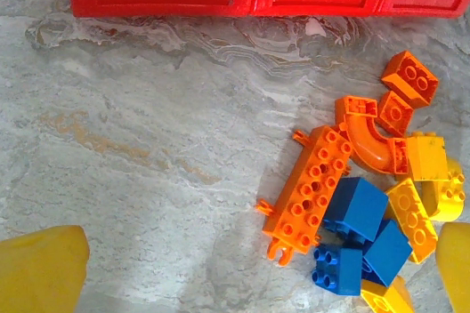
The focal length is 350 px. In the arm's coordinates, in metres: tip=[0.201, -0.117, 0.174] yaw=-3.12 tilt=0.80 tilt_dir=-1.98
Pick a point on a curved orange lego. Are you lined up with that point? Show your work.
Curved orange lego: at (382, 155)
Going straight down, the gripper lands at: (166, 221)
Gap right in the picture ≈ 0.178 m
Gap up in the picture ≈ 0.054 m
Picture right, in the arm's axes = (cos(yaw), sin(yaw)) = (cos(-3.12), sin(-3.12)) = (-1.000, -0.022)
Picture up, in the arm's axes = (-sin(yaw), cos(yaw)) = (0.022, -1.000)
Move = gap right * picture right + gap up * picture up = 0.178 * (-1.000, -0.022) + 0.054 * (0.022, -1.000) = (-0.177, -0.058) m
Target = tip + move = (0.201, -0.117) + (-0.177, -0.058) = (0.024, -0.175) m
Distance to move = sqrt((-0.177)^2 + (-0.058)^2) = 0.186 m
Lined up (within 0.02 m)? 0.186 >= 0.02, so no
